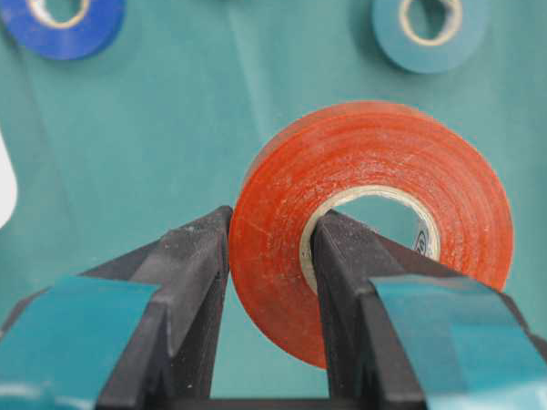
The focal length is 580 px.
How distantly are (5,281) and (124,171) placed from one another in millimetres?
297

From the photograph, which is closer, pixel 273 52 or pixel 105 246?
pixel 105 246

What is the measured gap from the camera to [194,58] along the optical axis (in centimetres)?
38.3

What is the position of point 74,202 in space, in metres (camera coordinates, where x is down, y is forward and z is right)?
(-0.002, 0.398, -0.138)

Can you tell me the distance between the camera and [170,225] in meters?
0.402

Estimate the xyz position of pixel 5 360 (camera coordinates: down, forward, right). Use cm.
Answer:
(2.3, 8.5, -4.0)

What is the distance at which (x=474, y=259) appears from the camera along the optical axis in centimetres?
11.7

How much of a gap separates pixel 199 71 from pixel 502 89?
20.3 centimetres

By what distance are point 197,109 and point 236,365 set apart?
18.4 cm

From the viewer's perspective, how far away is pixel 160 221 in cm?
40.1

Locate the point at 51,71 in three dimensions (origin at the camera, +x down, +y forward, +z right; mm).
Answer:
(-89, 383, -148)

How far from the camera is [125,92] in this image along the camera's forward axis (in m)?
0.386

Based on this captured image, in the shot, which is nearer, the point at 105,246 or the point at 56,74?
the point at 105,246

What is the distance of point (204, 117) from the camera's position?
0.389 metres

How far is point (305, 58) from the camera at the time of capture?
384 millimetres

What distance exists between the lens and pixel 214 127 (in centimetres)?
39.0

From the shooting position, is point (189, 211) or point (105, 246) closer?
point (105, 246)

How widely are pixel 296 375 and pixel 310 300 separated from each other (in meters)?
0.287

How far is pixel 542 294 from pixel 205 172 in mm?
314

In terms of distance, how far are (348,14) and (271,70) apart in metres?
0.062

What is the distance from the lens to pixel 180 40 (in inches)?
14.99
